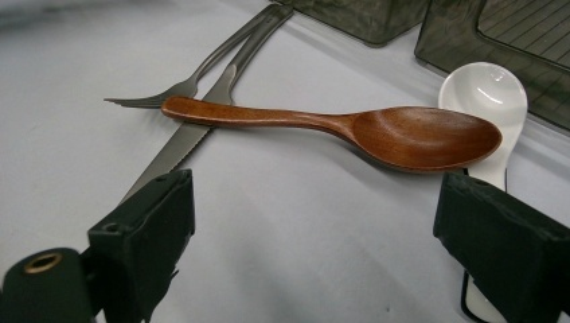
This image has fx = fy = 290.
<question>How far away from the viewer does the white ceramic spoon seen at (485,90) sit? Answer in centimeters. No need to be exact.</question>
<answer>Around 16 cm.</answer>
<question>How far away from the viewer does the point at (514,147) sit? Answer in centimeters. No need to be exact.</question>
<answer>Around 15 cm.</answer>
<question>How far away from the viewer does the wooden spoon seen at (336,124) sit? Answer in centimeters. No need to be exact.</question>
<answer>Around 15 cm.</answer>
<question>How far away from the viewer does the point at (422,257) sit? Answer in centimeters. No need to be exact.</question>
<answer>Around 12 cm.</answer>
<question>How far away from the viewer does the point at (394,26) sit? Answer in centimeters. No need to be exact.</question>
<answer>Around 22 cm.</answer>
